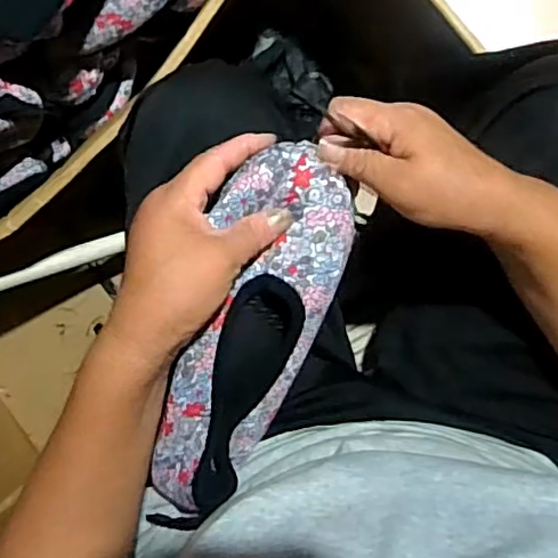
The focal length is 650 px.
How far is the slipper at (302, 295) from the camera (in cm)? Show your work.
Edge pixels: (283, 141), (195, 524)
True size parallel to the image plane ≈ 25.8 cm
Size in pixels = sqrt((283 - 195)^2 + (524 - 141)^2) = 393 px
Distance = focal length * true size / size in pixels = 650 * 25.8 / 393 = 42.7 cm
